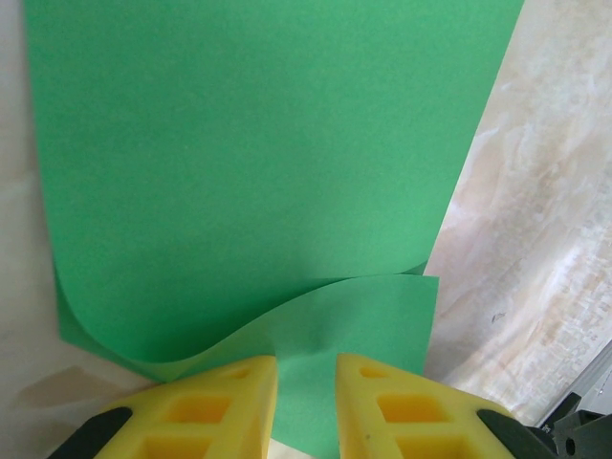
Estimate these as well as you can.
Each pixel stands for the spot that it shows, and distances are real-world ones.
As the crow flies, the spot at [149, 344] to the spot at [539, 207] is 159 millimetres.
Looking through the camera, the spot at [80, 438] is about 55 millimetres away.
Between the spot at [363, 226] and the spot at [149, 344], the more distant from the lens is the spot at [363, 226].
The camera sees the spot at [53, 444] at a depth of 66 millimetres.
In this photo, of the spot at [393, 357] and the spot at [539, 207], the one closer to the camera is the spot at [393, 357].
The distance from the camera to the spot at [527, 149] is 131 millimetres.
